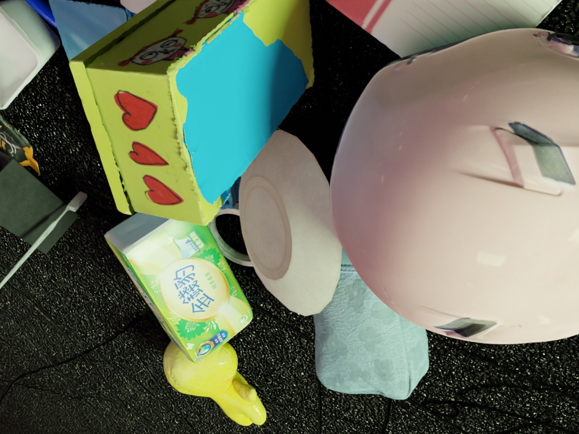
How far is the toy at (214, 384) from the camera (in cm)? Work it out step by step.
Edge pixels: (163, 355), (266, 411)
Actual span ≈ 18.1 cm
Span in pixels = √((266 - 163)² + (411 - 355)²) = 117 px
Focal length ≈ 570 px
Distance = focal length × actual span / span in pixels = 570 × 18.1 / 117 = 88.2 cm
